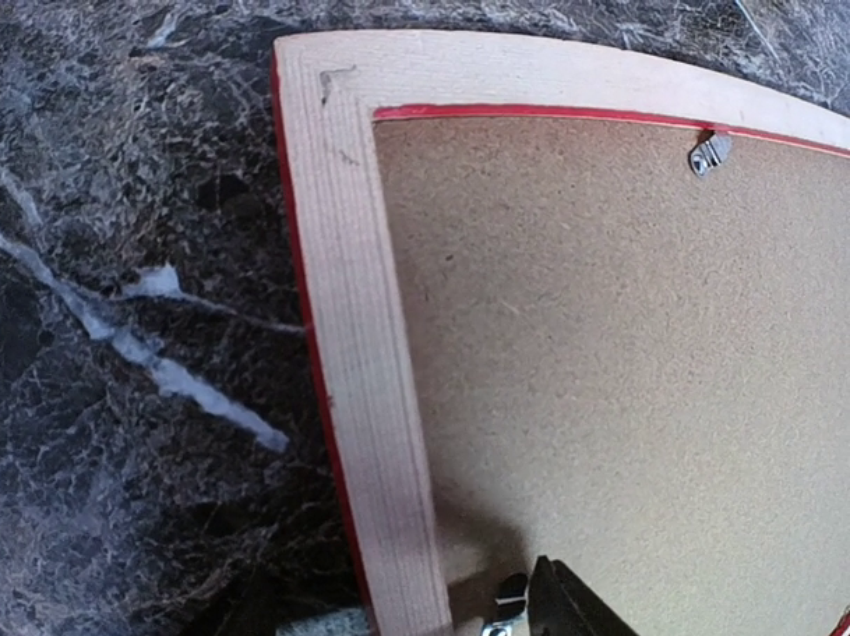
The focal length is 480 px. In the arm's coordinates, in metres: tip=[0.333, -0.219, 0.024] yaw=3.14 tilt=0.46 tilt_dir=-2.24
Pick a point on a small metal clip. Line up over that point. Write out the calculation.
Small metal clip: at (712, 152)
Going straight down, the gripper lands at: (402, 590)
Error right in the image ≈ 0.099 m
Error up in the image ≈ 0.105 m
Image right, in the arm's axes = (cos(yaw), sin(yaw)) = (cos(3.14), sin(3.14)) = (-1.000, 0.002)
Image up, in the arm's axes = (-sin(yaw), cos(yaw)) = (-0.002, -1.000)
Move = error right * image right + error up * image up = 0.099 * (-1.000, 0.002) + 0.105 * (-0.002, -1.000) = (-0.099, -0.105) m
Goal = tip + move = (0.333, -0.219) + (-0.099, -0.105) = (0.234, -0.324) m
Distance to move = sqrt((-0.099)^2 + (-0.105)^2) = 0.144 m
Already lined up (within 0.02 m)? 0.144 >= 0.02, so no
